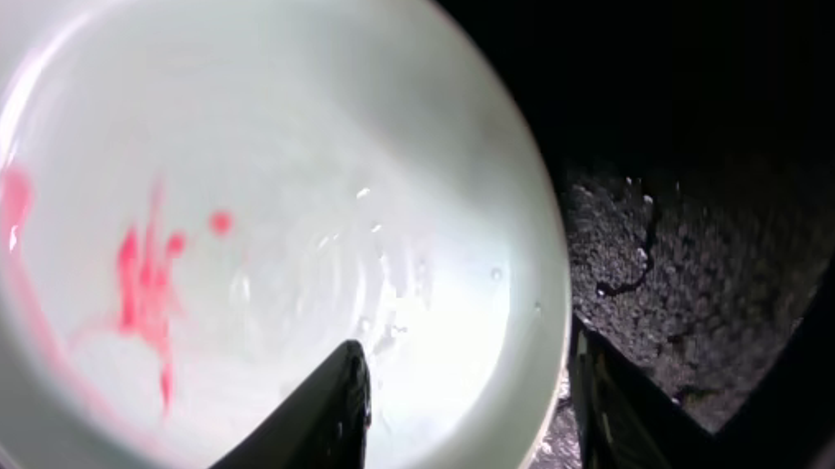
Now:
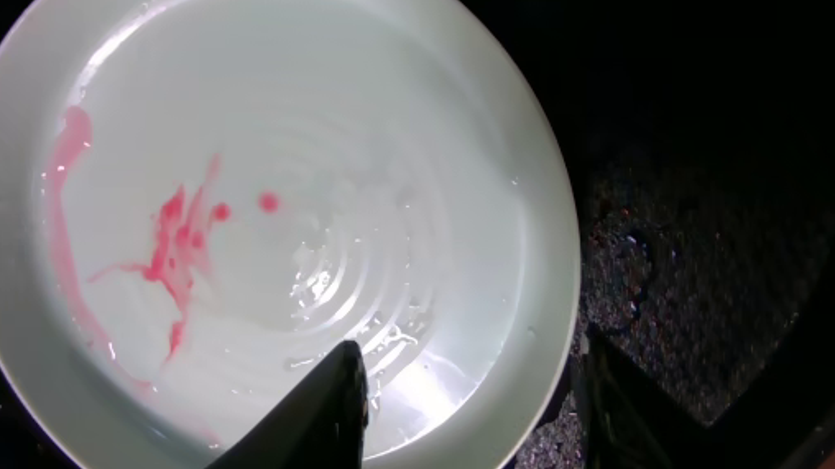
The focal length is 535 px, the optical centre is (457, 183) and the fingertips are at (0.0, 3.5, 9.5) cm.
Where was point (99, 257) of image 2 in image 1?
[72, 320]
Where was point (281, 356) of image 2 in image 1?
[276, 382]
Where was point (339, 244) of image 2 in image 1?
[304, 253]
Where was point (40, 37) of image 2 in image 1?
out of view
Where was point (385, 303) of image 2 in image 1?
[368, 305]
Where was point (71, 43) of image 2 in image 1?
out of view
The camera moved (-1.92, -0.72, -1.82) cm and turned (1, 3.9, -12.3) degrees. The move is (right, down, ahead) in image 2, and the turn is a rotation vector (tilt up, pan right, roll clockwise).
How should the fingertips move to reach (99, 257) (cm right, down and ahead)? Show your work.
Same point in image 1: (72, 320)
Lens distortion: small
Without the rotation = (72, 320) rotated by (-1, -3.9, 12.3) degrees = (-11, 243)
Disparity in x = -11 − 99 = -110 px
Pixels from centre = -11 − 457 = -468 px
Depth = (focal length × move right − pixels from centre × move ahead) / disparity = (535 × (-1.92) − (-468) × (-1.82)) / (-110) = (-1027.2 − 851.76) / (-110) = -1878.96 / (-110) = 17.1 cm
Right of the camera ≈ -11.6 cm
Down from the camera ≈ 2.4 cm
Offset = (right, down, depth) − fingertips = (-11.6, 2.4, 17.1) − (0.0, 3.5, 9.5) = (-11.6, -1.1, 7.6) cm
If I closed now, would that point be between the fingertips? no
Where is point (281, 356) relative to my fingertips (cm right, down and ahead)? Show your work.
Same point in image 1: (276, 382)
Lens distortion: small
Without the rotation = (276, 382) rotated by (-1, -3.9, 12.3) degrees = (192, 350)
Disparity in x = 192 − 281 = -89 px
Pixels from centre = 192 − 457 = -265 px
Depth = (focal length × move right − pixels from centre × move ahead) / disparity = (535 × (-1.92) − (-265) × (-1.82)) / (-89) = (-1027.2 − 482.3) / (-89) = -1509.5 / (-89) = 17.0 cm
Right of the camera = (x − centre x) × depth / focal length = (281 − 457) × 17.0 / 535 = -5.6 cm
Down from the camera = (y − centre y) × depth / focal length = (356 − 183) × 17.0 / 535 = 5.5 cm
Offset = (right, down, depth) − fingertips = (-5.6, 5.5, 17.0) − (0.0, 3.5, 9.5) = (-5.6, 2.0, 7.5) cm
If I closed now, would that point be between the fingertips? no
